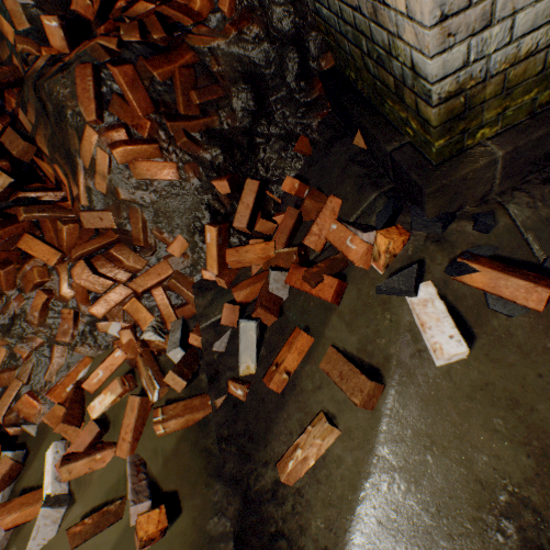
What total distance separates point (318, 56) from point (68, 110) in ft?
4.85

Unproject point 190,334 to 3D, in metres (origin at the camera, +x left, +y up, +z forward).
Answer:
(0.50, -0.35, 2.18)

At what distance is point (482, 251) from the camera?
1404 millimetres

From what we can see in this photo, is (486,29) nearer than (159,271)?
Yes

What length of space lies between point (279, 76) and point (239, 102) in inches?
11.5

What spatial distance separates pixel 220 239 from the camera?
2152 mm

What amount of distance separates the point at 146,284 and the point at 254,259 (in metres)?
0.81

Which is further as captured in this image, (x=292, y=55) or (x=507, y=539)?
(x=292, y=55)

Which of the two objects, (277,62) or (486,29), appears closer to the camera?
(486,29)

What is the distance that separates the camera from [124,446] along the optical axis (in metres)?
2.09

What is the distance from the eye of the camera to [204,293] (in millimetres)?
2326

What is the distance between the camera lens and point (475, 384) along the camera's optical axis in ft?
4.60

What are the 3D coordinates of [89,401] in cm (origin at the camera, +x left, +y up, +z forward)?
(120, -81, 242)

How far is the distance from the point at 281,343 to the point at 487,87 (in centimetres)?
145

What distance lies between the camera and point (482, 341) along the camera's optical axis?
55.8 inches

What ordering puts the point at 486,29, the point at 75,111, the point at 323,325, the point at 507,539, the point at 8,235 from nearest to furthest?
the point at 486,29, the point at 507,539, the point at 323,325, the point at 75,111, the point at 8,235

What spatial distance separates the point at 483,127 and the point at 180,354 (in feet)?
6.47

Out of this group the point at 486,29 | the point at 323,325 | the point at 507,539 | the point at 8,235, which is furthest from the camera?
the point at 8,235

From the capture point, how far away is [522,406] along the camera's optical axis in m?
1.34

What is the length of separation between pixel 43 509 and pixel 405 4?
2785 mm

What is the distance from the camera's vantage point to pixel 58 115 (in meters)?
2.07

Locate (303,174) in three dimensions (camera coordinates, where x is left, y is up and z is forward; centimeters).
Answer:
(-19, 67, 224)

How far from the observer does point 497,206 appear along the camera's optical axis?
4.75 feet
